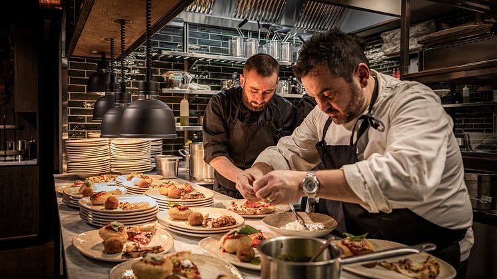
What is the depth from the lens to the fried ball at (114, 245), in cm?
148.0
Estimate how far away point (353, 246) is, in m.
1.402
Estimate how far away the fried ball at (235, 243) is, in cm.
148.6
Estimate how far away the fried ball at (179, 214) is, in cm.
191.1
